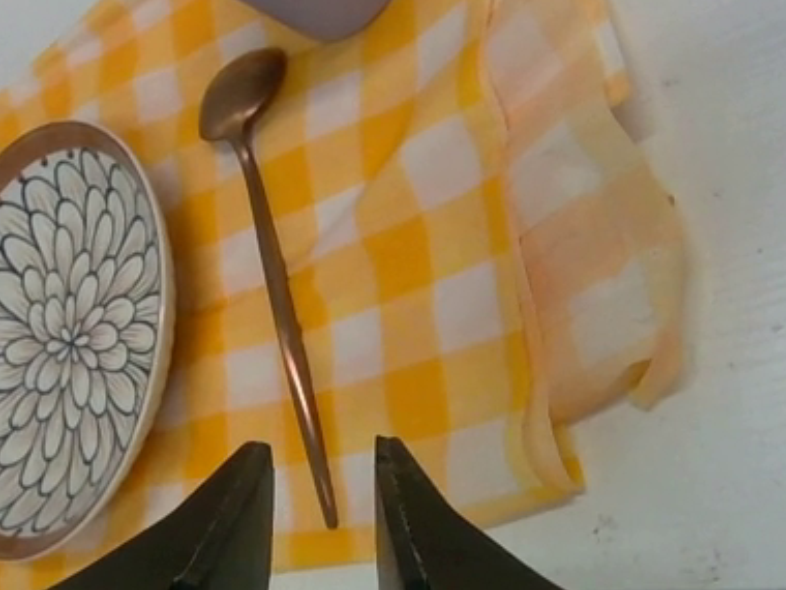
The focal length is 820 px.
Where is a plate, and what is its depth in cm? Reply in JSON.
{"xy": [46, 313], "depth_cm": 41.8}
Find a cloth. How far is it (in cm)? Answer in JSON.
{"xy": [482, 237], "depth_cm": 25.9}
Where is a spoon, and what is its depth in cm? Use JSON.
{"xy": [245, 87], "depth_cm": 34.3}
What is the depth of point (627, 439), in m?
0.24
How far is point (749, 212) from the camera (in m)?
0.23
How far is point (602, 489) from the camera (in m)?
0.24
